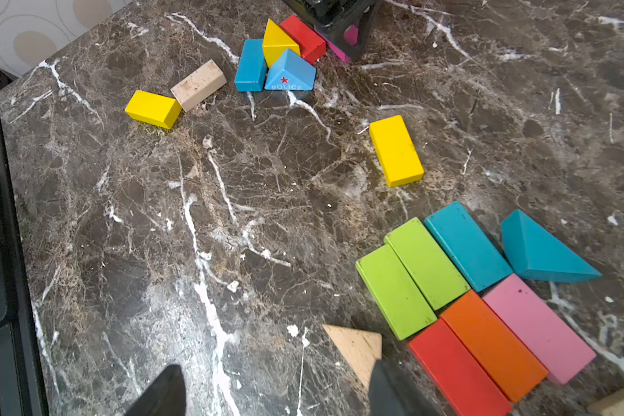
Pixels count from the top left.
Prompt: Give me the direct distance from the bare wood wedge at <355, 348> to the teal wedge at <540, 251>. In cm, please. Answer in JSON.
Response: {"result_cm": 13.7}

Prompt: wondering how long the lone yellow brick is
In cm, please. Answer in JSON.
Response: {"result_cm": 6.2}

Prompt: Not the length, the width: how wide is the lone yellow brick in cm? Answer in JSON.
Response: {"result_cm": 3.2}

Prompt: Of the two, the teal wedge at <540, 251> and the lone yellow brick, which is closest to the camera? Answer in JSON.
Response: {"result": "teal wedge"}

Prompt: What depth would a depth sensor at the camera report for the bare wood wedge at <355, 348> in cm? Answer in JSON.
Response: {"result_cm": 20.5}

